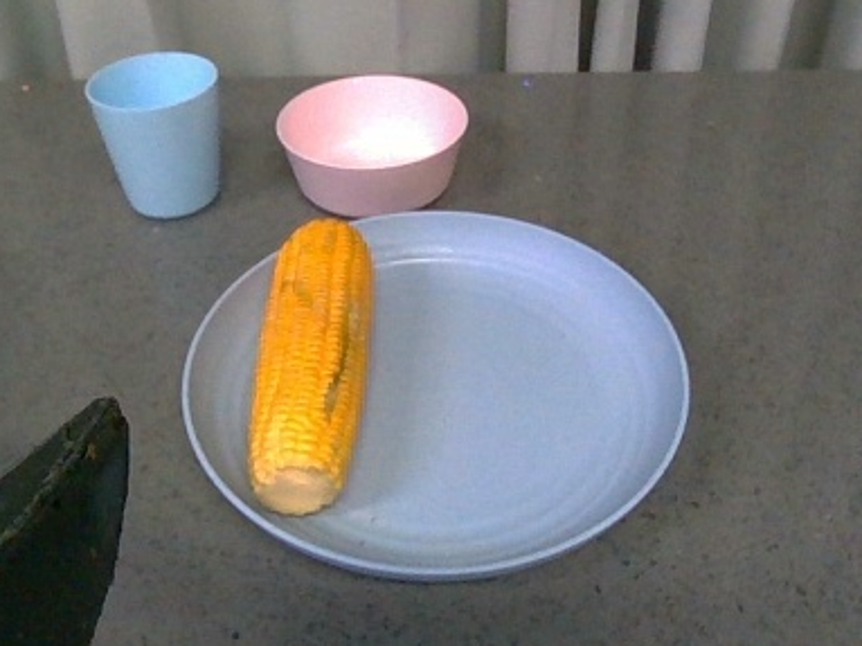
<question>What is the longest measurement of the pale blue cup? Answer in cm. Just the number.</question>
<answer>10.2</answer>
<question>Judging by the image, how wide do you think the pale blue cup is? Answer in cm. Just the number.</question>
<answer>6.4</answer>
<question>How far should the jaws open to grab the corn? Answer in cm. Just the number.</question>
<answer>4.7</answer>
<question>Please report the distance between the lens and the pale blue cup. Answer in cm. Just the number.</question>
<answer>52.0</answer>
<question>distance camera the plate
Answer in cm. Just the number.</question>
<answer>41.4</answer>
